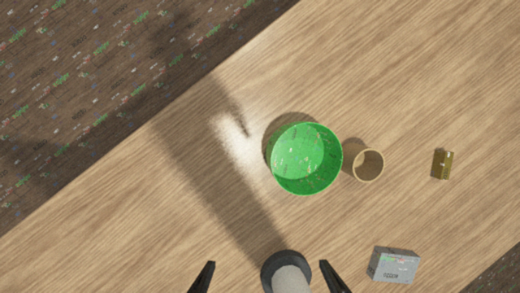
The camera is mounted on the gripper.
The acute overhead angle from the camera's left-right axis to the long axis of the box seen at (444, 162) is 87°.
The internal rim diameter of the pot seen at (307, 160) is 10.3cm.
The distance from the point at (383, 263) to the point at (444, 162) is 21.1cm.
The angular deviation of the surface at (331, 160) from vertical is 3°.
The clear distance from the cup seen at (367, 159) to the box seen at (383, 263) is 15.8cm.
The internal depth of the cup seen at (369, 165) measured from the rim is 4.8cm.
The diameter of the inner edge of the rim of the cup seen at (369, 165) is 4.9cm.
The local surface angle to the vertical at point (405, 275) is 90°.
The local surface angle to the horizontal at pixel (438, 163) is 90°.
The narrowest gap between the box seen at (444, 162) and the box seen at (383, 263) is 15.3cm.
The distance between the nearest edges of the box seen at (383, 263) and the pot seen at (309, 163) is 19.7cm.
